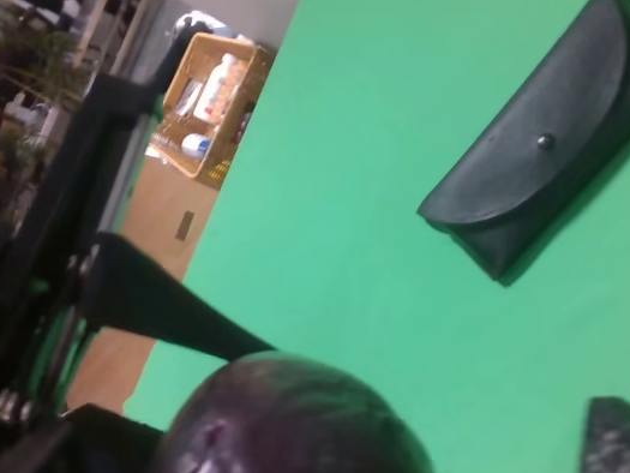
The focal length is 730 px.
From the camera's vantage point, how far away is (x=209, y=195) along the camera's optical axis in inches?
83.46

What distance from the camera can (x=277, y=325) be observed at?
58.0 cm

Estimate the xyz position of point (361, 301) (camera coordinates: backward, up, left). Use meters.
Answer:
(-0.508, -0.046, -0.033)

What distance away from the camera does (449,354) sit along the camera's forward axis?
1.398ft

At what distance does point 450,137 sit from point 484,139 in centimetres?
9.0

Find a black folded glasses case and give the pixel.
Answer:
(552,193)

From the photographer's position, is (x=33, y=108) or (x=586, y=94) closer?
(x=586, y=94)

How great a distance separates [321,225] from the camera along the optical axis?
1.923 ft

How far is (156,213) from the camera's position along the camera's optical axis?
2.369 m

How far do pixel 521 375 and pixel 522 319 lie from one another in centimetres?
3.0

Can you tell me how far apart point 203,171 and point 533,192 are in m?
0.792

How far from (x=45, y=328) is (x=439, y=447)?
10.88 inches

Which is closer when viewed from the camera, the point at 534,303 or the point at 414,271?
the point at 534,303

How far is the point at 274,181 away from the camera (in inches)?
26.52

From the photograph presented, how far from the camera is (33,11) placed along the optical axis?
341.3cm

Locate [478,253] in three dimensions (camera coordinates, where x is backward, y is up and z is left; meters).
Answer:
(-0.416, -0.010, -0.093)

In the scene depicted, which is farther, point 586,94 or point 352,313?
point 352,313

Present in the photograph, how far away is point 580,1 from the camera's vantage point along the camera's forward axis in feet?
1.498
